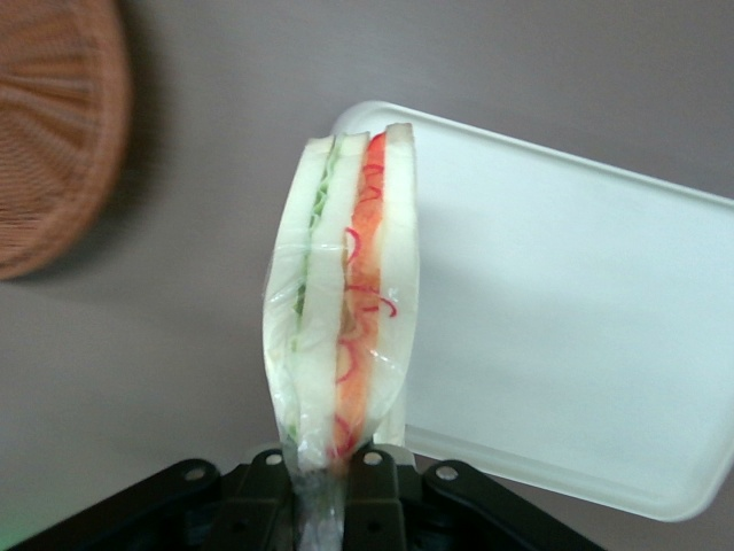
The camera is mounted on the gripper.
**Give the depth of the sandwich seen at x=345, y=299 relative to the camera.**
0.126 m

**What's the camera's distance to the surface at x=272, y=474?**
0.111 m

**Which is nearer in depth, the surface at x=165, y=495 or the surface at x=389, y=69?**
the surface at x=165, y=495

